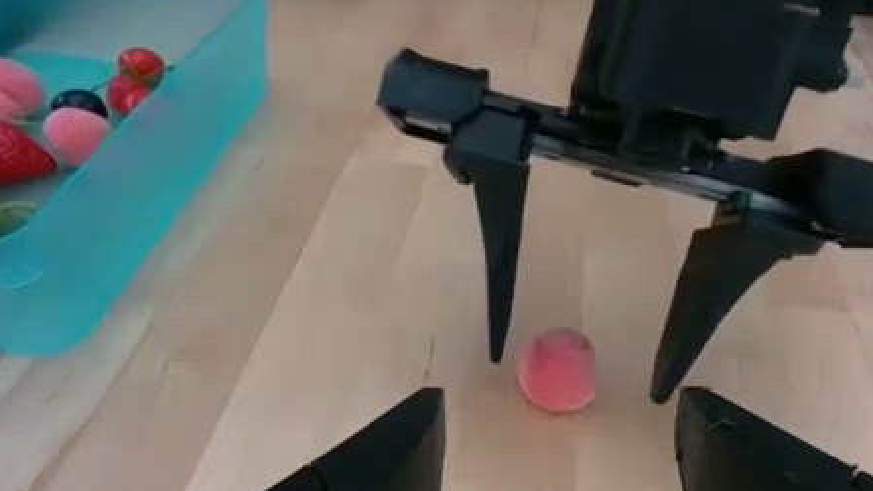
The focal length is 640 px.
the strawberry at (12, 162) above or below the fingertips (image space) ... above
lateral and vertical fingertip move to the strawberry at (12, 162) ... left 26 cm, then up 2 cm
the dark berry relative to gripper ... left 25 cm, then up 5 cm, then forward 27 cm
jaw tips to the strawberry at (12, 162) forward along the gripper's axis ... 22 cm
